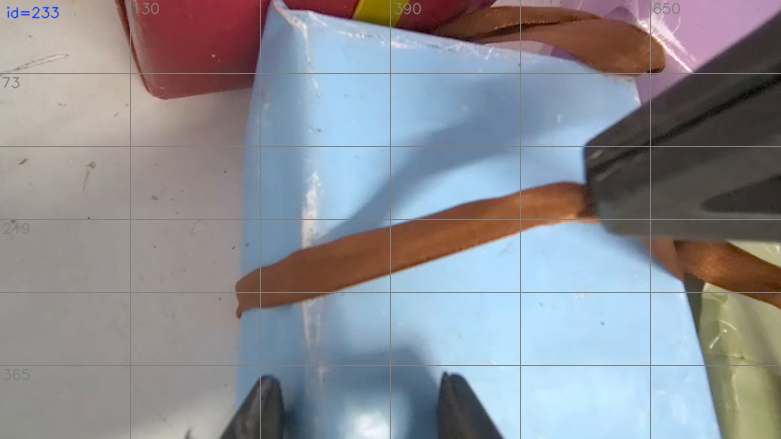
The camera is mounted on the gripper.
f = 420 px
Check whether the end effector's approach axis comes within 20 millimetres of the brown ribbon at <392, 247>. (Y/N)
N

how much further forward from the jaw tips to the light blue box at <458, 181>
36 millimetres

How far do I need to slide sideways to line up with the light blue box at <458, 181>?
right by 25 millimetres

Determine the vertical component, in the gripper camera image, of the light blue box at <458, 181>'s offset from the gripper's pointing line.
up by 33 millimetres

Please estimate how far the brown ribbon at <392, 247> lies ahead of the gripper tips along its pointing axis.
13 millimetres

